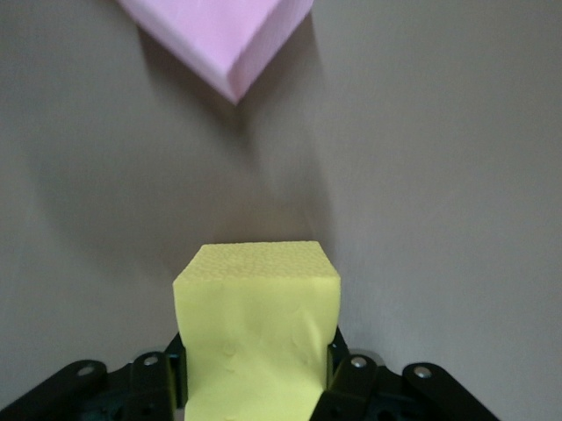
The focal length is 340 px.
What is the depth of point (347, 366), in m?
0.113
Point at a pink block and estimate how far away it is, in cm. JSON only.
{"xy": [226, 39], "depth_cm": 11.3}
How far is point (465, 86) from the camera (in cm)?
18.0
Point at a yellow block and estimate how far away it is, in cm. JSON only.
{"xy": [258, 303], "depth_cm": 11.9}
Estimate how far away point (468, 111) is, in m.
0.182
